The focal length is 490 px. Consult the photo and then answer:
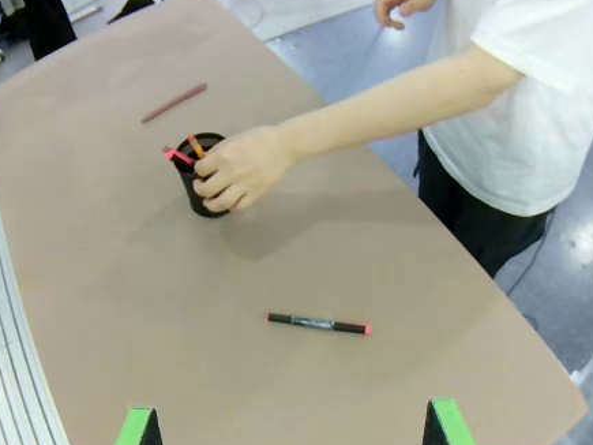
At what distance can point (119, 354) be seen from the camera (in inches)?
24.36

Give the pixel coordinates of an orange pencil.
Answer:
[196,146]

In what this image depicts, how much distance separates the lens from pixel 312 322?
62.0 cm

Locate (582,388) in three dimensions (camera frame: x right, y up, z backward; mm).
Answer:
(914, -500, -1320)

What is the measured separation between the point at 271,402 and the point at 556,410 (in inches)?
14.37

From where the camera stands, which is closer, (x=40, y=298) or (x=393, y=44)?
(x=40, y=298)

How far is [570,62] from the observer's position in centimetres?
52.2

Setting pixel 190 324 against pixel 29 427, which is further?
pixel 29 427

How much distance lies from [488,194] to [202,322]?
534mm

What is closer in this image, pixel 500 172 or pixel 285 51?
pixel 500 172

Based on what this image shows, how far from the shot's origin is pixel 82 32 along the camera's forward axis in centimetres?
275.2

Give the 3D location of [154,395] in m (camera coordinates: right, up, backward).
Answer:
(-0.181, -0.217, -0.584)

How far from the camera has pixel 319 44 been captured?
8.134 ft

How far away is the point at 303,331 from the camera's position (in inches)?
24.53

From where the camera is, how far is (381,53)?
2.40 m

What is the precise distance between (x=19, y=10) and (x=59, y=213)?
1.68 meters

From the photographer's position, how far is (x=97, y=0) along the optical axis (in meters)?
2.98

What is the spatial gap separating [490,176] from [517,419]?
411 mm
